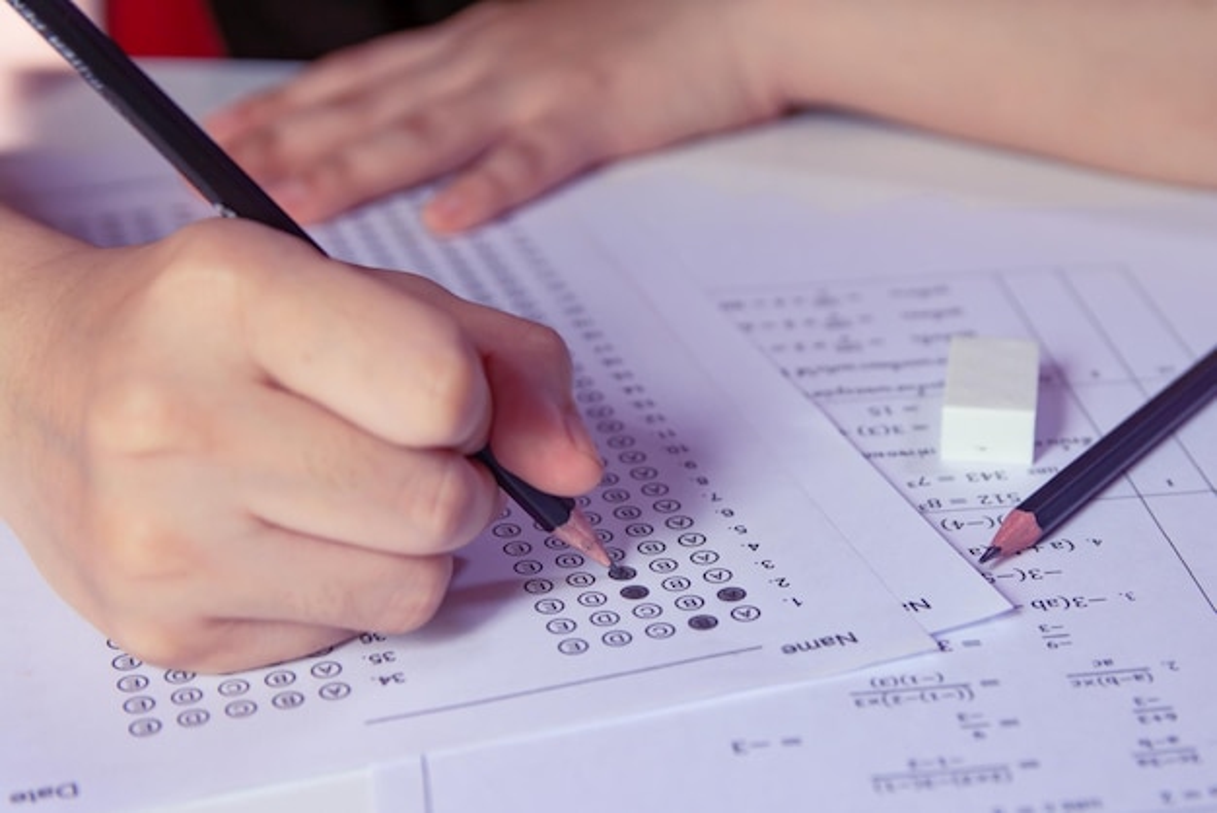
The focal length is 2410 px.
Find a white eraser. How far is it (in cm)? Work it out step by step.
Position in the image: (990, 401)
Endpoints: (984, 459), (998, 339)
Size in the image = sqrt((998 - 984)**2 + (459 - 339)**2) = 121 px
Physical size ~ 1.9 cm
Distance from the camera = focal length * physical size / size in the image = 2410 * 1.9 / 121 = 37.8 cm
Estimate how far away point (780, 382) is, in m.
0.401
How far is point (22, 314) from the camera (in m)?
0.352
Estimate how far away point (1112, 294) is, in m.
0.429
